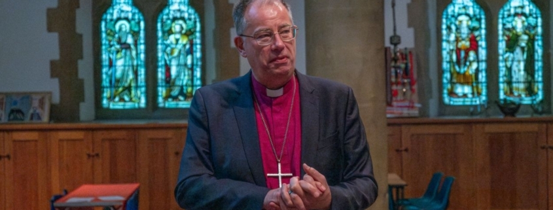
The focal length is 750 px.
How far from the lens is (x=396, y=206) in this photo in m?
6.23

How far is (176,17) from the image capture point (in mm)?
8398

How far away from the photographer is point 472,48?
8.40 metres

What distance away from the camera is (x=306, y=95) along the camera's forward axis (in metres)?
2.18

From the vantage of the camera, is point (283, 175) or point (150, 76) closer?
point (283, 175)

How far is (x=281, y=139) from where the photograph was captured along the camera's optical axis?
2.14 meters

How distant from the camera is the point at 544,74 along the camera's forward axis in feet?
27.3

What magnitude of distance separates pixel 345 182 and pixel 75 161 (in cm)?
569

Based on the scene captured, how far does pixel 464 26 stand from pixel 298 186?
22.8 feet

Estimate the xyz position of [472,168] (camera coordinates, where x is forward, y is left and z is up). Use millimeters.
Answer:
(7336, -1931, -624)

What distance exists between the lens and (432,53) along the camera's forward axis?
8273 millimetres

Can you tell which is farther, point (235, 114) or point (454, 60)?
point (454, 60)

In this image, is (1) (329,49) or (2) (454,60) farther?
(2) (454,60)

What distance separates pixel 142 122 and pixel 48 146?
3.13 feet

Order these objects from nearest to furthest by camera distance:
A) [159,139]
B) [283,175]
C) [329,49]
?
[283,175]
[329,49]
[159,139]

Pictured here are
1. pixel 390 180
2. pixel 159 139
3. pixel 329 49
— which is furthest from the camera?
pixel 159 139

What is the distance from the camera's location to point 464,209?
739 cm

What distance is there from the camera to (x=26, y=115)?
762cm

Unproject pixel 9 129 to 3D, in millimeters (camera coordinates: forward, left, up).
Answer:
(7297, 2612, -237)

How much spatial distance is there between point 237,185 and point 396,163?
550 cm

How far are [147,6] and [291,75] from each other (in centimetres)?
650

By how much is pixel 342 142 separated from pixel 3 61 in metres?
6.54

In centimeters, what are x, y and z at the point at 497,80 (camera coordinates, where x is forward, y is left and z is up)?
(838, -248, 28)
